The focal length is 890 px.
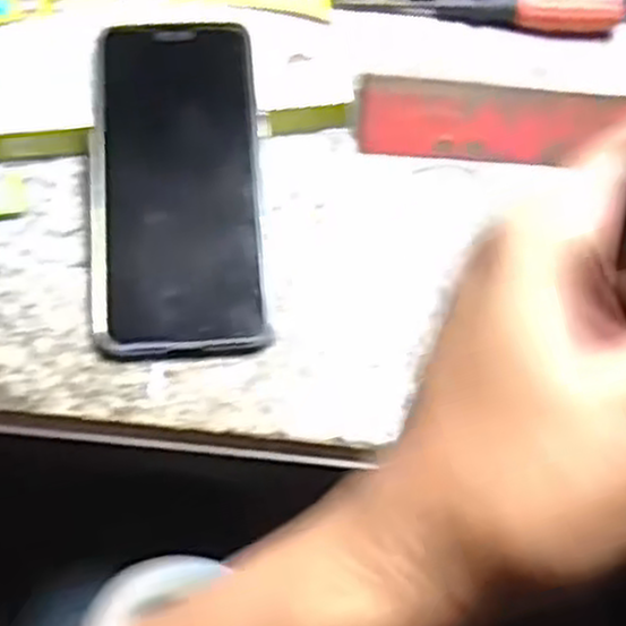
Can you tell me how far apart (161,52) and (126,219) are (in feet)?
0.283

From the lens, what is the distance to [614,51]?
47.6 centimetres

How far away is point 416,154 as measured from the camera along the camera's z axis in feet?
1.398

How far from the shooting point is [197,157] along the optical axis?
0.400 metres

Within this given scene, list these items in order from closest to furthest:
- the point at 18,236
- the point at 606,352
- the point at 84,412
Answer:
the point at 606,352
the point at 84,412
the point at 18,236

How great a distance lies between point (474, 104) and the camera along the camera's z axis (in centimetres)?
43.5

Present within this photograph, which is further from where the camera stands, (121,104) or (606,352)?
(121,104)

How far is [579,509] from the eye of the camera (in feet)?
0.513

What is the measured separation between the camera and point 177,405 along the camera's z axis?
0.367 meters

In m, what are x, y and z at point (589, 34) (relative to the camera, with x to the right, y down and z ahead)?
(0.148, -0.149, 0.477)

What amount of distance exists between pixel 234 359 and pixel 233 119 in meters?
0.112

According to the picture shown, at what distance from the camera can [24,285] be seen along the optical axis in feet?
1.285

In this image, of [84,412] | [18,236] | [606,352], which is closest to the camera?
[606,352]

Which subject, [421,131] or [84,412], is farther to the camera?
[421,131]

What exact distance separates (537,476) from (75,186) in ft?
1.028

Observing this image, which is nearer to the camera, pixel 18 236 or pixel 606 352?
pixel 606 352

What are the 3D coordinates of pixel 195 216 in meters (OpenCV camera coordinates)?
(-0.051, -0.042, 0.389)

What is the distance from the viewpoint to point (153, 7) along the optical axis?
0.438m

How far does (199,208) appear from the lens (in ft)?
1.282

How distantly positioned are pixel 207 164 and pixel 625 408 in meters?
0.276

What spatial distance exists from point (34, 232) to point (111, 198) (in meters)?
0.042

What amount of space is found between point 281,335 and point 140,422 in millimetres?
68

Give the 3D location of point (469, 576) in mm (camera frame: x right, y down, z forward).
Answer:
(29, 49, 163)
